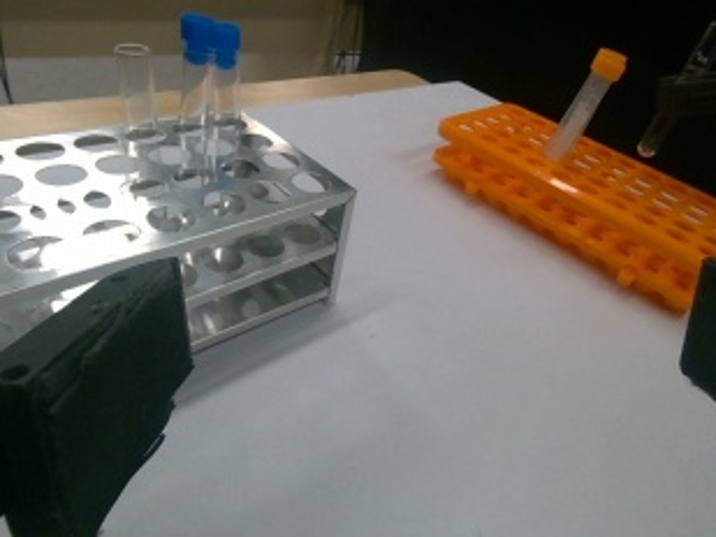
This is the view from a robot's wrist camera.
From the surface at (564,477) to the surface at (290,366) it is 5.4 inches.
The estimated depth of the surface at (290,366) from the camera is 9.8 inches.
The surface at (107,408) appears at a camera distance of 2.7 inches.
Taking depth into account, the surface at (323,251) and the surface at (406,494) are 4.7 inches apart.
